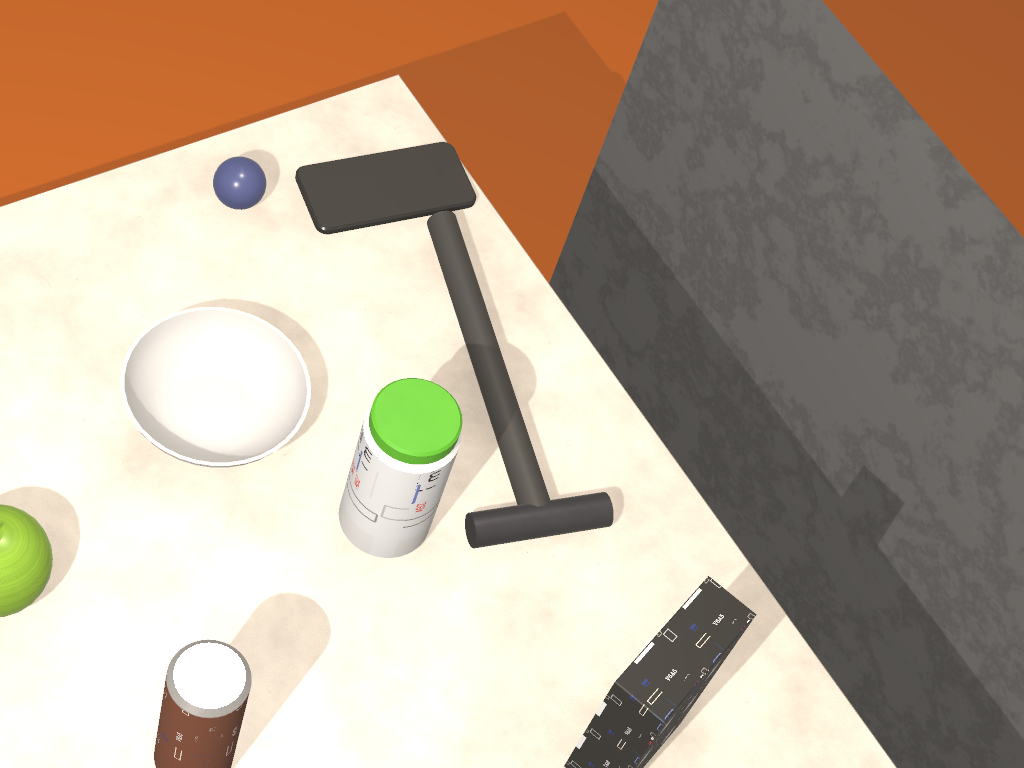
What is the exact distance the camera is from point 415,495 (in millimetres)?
1371

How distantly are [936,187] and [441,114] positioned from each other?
0.990 meters

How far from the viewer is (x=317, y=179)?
5.321ft

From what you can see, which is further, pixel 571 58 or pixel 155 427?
pixel 571 58

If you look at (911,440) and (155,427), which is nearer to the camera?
(155,427)

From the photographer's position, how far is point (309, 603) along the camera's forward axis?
1418 millimetres

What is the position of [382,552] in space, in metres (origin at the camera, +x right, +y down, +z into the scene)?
(-0.095, 0.123, 1.438)

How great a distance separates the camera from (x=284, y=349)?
4.920 feet

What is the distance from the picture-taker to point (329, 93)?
2493mm

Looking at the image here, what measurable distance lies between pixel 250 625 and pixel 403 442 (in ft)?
0.610

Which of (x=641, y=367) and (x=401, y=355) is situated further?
(x=641, y=367)

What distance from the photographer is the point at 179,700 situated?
1216 millimetres

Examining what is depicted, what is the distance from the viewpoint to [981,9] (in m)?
2.843

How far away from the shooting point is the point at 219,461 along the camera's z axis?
1.448 meters

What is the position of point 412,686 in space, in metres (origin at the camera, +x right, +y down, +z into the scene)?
(-0.071, 0.215, 1.400)

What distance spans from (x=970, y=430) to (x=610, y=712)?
60.0cm

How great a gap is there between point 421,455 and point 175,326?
268 mm

